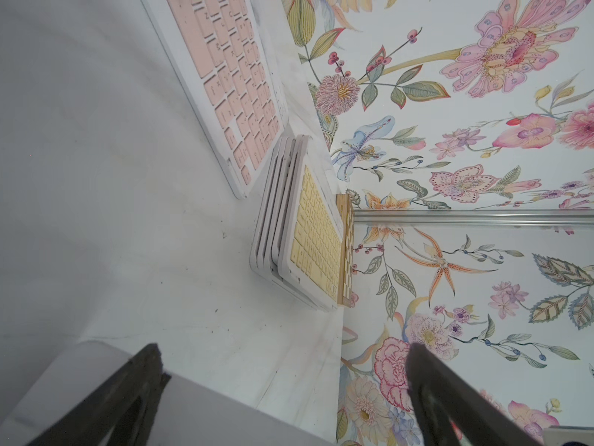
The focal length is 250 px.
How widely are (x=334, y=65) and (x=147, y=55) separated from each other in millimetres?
364

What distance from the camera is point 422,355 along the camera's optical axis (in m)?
0.089

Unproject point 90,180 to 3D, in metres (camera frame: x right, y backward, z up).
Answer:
(-0.087, -0.100, 0.017)

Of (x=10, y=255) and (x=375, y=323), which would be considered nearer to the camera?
(x=10, y=255)

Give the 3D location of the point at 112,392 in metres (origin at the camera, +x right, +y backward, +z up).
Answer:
(-0.052, -0.069, -0.045)

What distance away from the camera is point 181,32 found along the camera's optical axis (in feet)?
0.471

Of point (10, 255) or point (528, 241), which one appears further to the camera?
point (528, 241)

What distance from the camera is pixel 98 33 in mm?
102

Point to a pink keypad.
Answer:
[232,88]

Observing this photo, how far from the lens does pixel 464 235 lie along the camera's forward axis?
2.525 ft

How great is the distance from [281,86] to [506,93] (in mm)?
407

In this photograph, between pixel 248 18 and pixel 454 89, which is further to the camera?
pixel 454 89

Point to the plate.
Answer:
[221, 417]

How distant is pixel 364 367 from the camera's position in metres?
0.725

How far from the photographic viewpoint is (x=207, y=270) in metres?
0.172

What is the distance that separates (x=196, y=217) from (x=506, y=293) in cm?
83.4

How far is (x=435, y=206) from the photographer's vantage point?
0.773 m

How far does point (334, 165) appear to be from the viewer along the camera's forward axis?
0.657 meters

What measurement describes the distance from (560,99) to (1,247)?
0.673 m
